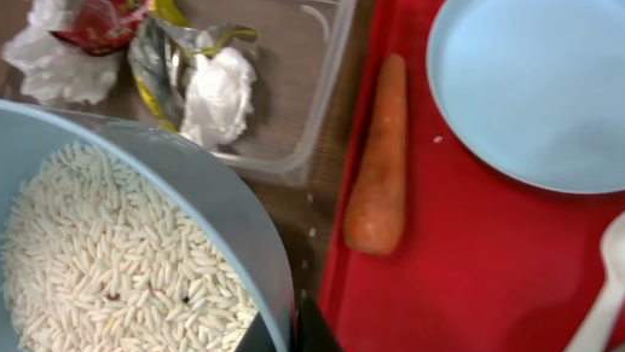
Operator: what depth is pixel [365, 347] at
(in mm) Tell me briefly.
Robot: 260 mm from the camera.
Operator: Say the depth of pixel [330, 136]. (in mm) Tell me briefly.
Robot: Maybe 298 mm.
Operator: What's the range from the camera to pixel [79, 85] in mm? Answer in a sentence.
Robot: It's about 300 mm away.
Operator: Find the depth of pixel [225, 86]. (in mm) Answer in a sentence.
Robot: The depth is 281 mm.
Operator: camera to pixel [290, 134] distance pls
(in mm) Tell me briefly.
Robot: Approximately 301 mm.
Operator: In this picture, how far from the camera is pixel [45, 65] in mm? Tell me briefly.
Robot: Approximately 279 mm.
Operator: Estimate how far from the lens pixel [542, 197] is. (in mm) Tell me briefly.
Robot: Roughly 274 mm from the viewpoint.
Operator: dist pixel [225, 86] to pixel [290, 134] in mm? Tell me briefly.
Robot: roughly 60 mm
